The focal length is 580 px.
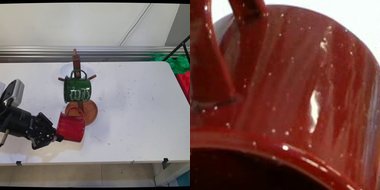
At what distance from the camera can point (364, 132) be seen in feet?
0.574

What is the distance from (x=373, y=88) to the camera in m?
0.199

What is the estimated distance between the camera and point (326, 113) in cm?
16.4

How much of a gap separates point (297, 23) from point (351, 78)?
2.7 centimetres

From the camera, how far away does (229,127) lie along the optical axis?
0.479ft

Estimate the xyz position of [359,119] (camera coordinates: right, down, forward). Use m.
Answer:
(0.022, 0.008, 0.176)

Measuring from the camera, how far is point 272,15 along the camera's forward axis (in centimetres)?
20.1

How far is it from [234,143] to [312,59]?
0.051m

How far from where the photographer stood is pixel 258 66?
0.570 feet

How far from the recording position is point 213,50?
0.489 feet

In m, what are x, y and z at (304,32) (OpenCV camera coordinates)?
(0.006, -0.021, 0.195)

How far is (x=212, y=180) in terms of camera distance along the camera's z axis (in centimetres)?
21.8

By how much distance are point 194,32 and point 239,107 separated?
0.075 feet

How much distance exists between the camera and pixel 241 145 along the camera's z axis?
0.143 metres

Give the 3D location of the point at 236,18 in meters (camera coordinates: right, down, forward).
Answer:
(-0.017, -0.026, 0.202)

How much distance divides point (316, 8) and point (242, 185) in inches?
9.24

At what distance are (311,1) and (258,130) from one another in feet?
0.984
